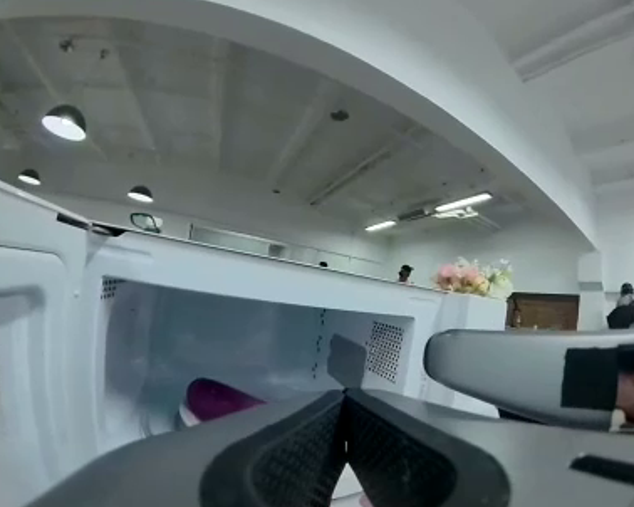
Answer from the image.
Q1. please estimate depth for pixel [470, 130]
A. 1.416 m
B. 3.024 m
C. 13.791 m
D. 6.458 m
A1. A

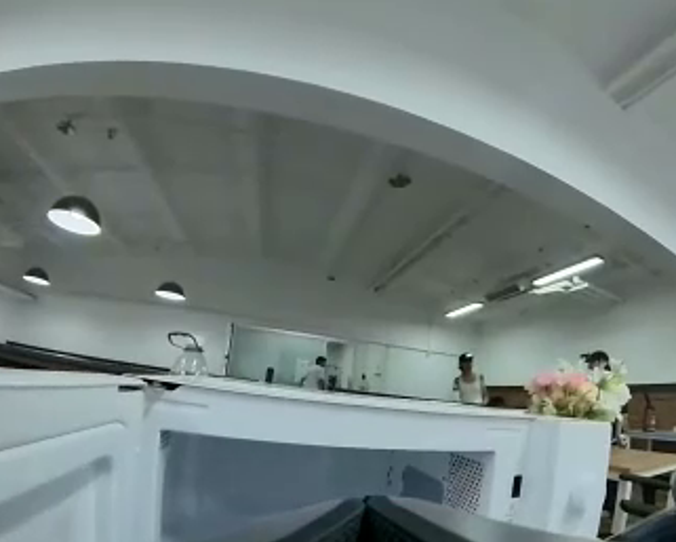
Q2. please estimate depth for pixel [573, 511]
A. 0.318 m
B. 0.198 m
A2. B

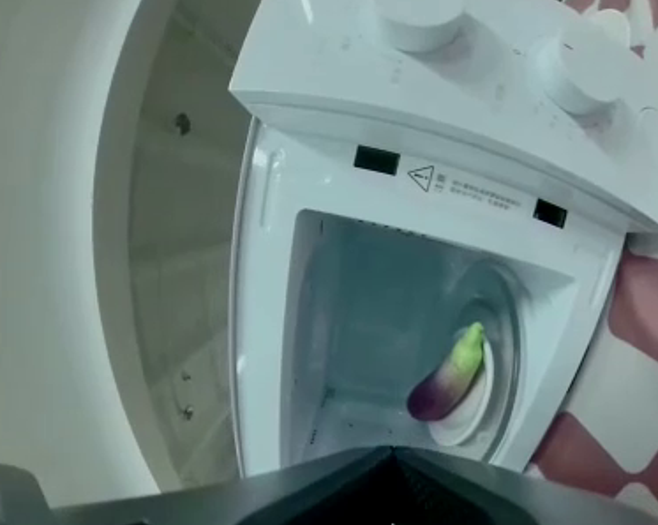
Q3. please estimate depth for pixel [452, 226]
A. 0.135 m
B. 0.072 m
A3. A

